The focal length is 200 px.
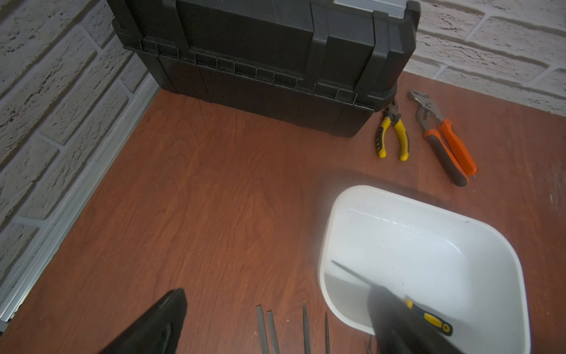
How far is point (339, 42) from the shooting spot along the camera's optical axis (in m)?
0.23

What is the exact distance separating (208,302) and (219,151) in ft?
0.74

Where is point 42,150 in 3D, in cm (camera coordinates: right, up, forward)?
(-37.0, 4.8, 31.1)

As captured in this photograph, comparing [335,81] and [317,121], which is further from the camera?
[317,121]

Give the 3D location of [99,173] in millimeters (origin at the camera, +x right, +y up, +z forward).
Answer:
(-323, 15, 358)

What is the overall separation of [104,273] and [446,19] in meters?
0.72

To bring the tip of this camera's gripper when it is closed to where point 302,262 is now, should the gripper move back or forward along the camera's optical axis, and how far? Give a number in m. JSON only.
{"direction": "forward", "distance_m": 0.208}

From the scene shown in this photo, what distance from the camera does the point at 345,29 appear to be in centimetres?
22.7

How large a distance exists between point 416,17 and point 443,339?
30.0 cm

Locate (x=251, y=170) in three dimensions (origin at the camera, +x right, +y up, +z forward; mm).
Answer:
(-48, 19, 351)

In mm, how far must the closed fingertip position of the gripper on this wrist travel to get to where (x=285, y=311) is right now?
222

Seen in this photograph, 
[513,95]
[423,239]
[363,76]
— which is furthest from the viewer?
[513,95]

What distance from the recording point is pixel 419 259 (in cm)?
30.8

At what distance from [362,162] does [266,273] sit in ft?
0.81

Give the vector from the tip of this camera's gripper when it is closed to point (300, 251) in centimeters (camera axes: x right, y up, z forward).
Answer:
(3.4, -5.0, 21.4)

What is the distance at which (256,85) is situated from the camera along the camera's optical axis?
309 millimetres

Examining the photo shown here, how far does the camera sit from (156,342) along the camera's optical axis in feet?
0.23

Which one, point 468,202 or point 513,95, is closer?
point 468,202

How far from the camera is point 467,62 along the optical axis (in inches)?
16.68

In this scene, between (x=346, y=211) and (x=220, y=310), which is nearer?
(x=220, y=310)

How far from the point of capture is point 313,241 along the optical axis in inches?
12.40

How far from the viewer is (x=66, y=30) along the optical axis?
296mm

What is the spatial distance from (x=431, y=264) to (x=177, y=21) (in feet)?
1.58

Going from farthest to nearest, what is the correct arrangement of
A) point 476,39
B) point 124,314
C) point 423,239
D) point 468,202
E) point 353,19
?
point 476,39 > point 468,202 > point 423,239 > point 124,314 > point 353,19

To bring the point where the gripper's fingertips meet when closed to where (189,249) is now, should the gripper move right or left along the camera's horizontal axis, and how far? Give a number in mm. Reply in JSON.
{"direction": "left", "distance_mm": 135}

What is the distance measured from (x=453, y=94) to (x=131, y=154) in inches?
26.16

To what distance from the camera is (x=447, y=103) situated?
42.6cm
